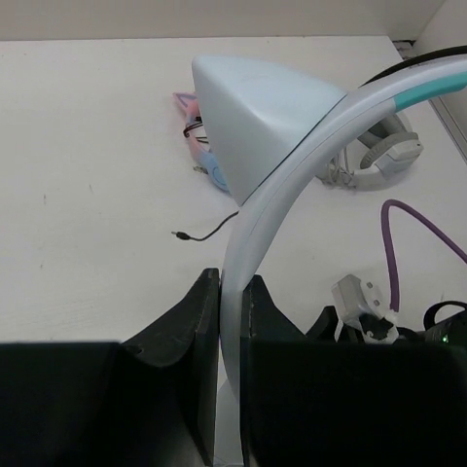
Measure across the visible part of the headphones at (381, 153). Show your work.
Actual size ≈ 15.5 cm
Opposite edges: (340, 186), (411, 130)
Apparent size = sqrt((411 - 340)^2 + (186 - 130)^2) = 90 px
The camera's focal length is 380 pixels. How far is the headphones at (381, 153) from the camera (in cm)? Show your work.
Depth = focal length * actual size / apparent size = 380 * 15.5 / 90 = 65.4 cm
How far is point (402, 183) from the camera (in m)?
0.72
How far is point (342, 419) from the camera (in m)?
0.03
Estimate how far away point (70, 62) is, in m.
0.65
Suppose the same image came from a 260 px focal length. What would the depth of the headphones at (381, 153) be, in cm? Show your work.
Depth = focal length * actual size / apparent size = 260 * 15.5 / 90 = 44.8 cm
